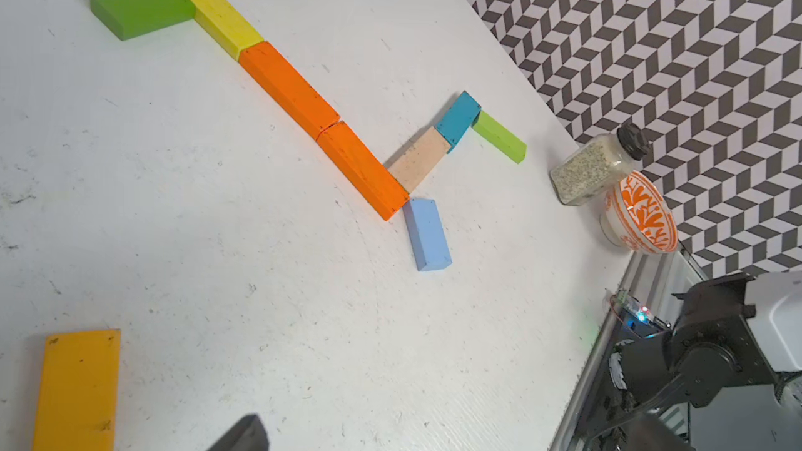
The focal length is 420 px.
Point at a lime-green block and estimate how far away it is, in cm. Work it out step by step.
Position in the image: (488, 127)
Endpoints: (477, 118), (525, 157)
Size in pixels = √((525 - 477)² + (157 - 118)²) = 62 px
Actual size ≈ 7.8 cm
Depth = focal length · actual size / size in pixels = 420 · 7.8 / 62 = 52.8 cm
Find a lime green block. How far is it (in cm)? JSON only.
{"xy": [141, 8], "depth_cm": 31.3}
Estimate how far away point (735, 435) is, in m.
0.489
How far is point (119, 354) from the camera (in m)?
0.216
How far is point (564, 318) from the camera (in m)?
0.443
